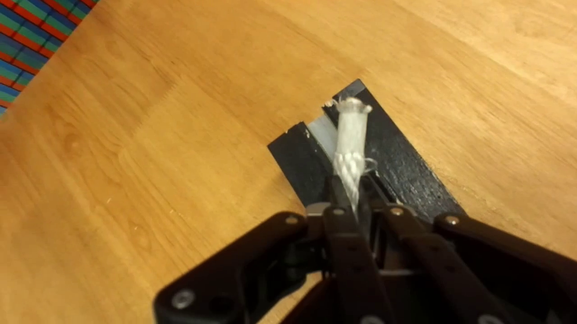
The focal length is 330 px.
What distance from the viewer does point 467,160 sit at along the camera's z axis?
22.1 centimetres

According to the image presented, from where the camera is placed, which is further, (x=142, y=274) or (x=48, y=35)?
(x=48, y=35)

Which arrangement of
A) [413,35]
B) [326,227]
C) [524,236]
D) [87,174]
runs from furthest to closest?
[87,174] → [413,35] → [524,236] → [326,227]

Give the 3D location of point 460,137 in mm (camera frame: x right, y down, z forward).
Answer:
(116, -18, 224)

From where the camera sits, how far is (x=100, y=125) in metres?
0.311

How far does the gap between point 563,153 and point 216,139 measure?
24.2 cm

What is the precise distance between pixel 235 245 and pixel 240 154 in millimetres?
165

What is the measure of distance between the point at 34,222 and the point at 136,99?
149 millimetres

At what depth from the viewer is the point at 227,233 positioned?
0.255 metres

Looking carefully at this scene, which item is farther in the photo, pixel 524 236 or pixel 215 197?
pixel 215 197

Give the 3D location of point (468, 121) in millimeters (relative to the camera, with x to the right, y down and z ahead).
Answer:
(122, -29, 225)

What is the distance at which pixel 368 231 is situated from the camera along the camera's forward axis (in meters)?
0.140

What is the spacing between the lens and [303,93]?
0.262 m

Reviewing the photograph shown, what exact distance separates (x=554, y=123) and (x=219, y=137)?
235 mm

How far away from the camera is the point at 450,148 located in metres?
0.225

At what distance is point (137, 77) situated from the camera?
310 millimetres

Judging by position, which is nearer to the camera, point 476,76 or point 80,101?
point 476,76

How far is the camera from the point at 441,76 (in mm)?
236

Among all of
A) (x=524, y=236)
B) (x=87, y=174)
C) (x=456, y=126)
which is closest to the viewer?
(x=524, y=236)

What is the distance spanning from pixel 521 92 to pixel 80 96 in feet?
1.228

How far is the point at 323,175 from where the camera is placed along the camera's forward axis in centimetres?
18.5

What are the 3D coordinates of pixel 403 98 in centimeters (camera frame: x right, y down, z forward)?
(8.3, -4.7, 24.0)

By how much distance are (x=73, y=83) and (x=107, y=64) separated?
0.041 m
